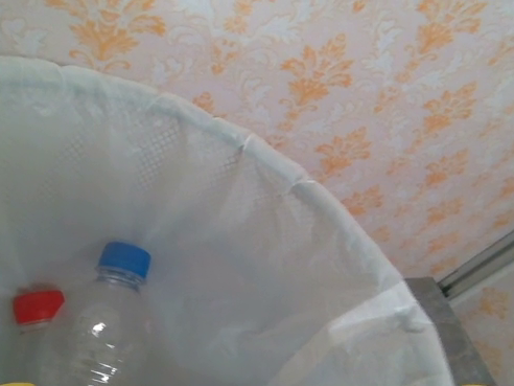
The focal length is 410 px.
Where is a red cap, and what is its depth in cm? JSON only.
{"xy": [39, 304], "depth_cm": 26.5}
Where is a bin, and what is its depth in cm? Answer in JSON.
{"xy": [328, 314], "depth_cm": 20.1}
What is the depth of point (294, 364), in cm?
21.6
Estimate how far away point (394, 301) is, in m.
0.184
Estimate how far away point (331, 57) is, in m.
0.276
